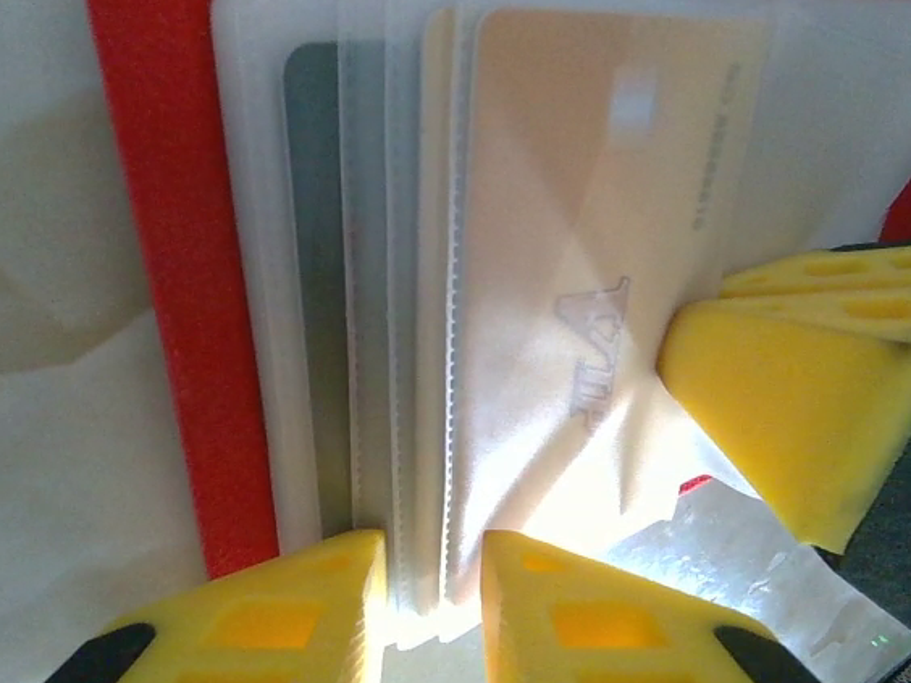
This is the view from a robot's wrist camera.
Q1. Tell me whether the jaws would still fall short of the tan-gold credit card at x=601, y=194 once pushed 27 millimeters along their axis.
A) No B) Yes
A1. A

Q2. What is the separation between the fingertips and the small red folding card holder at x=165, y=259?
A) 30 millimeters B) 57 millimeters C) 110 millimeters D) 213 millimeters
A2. B

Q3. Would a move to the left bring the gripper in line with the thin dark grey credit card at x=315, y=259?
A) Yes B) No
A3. A

